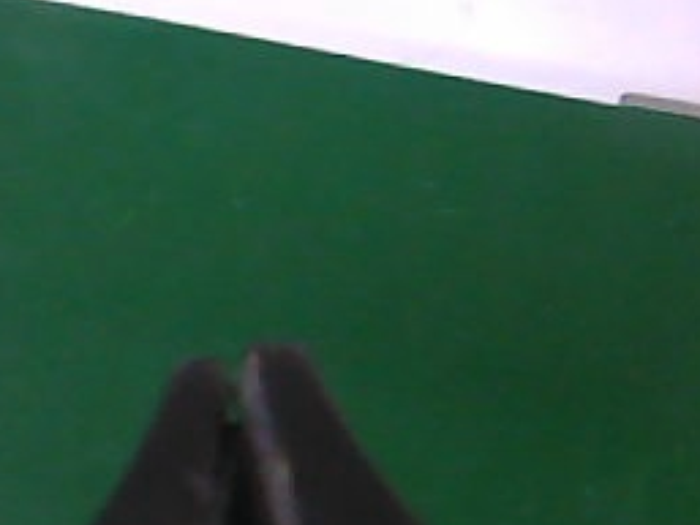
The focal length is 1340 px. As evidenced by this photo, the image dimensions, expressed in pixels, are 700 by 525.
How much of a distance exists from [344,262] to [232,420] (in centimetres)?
22.5

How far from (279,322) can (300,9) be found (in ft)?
0.575

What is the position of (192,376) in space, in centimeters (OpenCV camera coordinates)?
(-1.3, 0.9, 10.9)

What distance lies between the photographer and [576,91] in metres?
0.449

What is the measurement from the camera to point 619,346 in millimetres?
321

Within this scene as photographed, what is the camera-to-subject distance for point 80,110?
13.40 inches

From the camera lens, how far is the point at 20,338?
30.6cm

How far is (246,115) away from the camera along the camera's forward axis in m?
0.344

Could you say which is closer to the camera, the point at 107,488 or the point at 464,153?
the point at 107,488

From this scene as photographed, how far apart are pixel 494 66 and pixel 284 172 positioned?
139 mm

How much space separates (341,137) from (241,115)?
2.7cm

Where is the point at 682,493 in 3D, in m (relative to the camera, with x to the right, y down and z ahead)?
(0.070, 0.048, 0.304)

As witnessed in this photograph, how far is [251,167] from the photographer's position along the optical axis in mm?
337

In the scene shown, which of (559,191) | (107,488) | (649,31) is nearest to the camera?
(107,488)

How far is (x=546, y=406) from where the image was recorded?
1.021 ft

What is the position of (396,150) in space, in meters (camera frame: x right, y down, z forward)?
(0.012, -0.028, 0.343)

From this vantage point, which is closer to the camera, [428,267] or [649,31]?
[428,267]

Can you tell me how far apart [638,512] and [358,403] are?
0.062m

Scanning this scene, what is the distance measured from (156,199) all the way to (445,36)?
16.4 centimetres

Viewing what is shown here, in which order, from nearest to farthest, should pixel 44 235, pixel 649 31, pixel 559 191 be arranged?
pixel 44 235, pixel 559 191, pixel 649 31

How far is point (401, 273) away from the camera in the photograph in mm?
325

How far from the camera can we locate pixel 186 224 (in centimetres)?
32.6

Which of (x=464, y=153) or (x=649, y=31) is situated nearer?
(x=464, y=153)
